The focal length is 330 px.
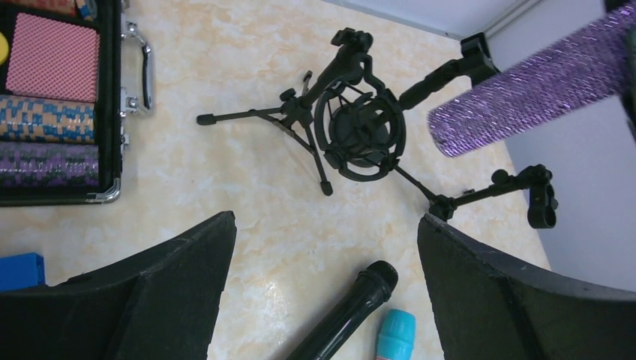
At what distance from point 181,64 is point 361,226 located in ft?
1.08

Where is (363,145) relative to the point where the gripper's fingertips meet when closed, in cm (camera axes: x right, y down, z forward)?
(3.4, -4.9, 12.9)

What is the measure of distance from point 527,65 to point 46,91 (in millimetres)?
402

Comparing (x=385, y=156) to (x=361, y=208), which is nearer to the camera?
(x=385, y=156)

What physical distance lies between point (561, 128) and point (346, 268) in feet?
2.05

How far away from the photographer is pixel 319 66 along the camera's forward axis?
537mm

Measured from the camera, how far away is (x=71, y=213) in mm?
307

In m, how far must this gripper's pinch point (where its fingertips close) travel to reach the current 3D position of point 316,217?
0.29

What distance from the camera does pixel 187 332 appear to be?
0.10m

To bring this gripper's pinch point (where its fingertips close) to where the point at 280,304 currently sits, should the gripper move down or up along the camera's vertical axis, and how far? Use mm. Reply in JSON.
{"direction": "down", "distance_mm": 128}

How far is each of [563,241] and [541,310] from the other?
33.37 inches

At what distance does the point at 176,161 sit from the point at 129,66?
0.13 meters

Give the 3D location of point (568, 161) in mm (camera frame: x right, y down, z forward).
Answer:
(548, -41, 717)

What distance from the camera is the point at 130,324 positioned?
0.07m

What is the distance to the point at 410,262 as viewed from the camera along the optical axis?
1.646ft

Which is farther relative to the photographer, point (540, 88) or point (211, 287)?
point (540, 88)

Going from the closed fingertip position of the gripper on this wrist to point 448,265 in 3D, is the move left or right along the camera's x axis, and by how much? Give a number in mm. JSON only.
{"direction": "right", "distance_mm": 43}

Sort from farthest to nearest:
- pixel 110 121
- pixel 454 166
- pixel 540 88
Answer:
pixel 454 166
pixel 110 121
pixel 540 88

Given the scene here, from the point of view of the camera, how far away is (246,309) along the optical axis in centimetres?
36.0

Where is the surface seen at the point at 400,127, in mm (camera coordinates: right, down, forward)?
(74, -50, 308)

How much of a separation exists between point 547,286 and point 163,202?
0.36m

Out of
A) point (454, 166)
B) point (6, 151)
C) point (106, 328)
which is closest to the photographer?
point (106, 328)

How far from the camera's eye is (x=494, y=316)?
8.1cm

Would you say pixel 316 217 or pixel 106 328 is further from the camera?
pixel 316 217

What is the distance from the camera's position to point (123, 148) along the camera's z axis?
0.32 meters

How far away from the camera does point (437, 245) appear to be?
122 millimetres

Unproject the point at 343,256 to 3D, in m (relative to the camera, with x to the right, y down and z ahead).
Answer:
(0.027, 0.105, 0.445)
